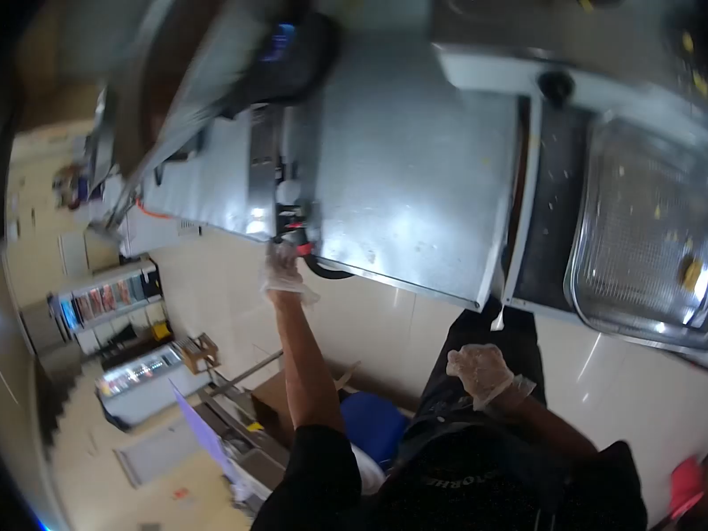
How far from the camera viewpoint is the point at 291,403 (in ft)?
1.250

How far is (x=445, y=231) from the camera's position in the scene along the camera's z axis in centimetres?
36.8

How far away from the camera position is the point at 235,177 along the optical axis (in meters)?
0.565

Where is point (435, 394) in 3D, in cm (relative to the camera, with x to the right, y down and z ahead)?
(17.9, 29.2, 54.7)

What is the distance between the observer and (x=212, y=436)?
100.6 cm

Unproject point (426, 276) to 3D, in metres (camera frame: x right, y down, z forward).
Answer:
(0.107, 0.017, 0.394)

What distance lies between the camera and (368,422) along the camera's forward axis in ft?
3.398

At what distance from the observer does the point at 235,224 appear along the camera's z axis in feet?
1.996

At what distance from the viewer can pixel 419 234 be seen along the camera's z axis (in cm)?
39.0

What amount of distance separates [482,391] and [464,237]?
8.75 inches

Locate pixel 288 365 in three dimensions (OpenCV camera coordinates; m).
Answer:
(-0.112, 0.167, 0.427)

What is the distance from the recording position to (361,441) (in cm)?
95.1

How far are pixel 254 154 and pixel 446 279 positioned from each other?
393 mm

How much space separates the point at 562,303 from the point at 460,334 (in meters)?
0.509

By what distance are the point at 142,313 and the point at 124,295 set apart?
0.341 m

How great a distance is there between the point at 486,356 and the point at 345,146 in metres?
0.399

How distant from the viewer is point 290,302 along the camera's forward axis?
0.453m

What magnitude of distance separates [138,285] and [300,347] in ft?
11.549
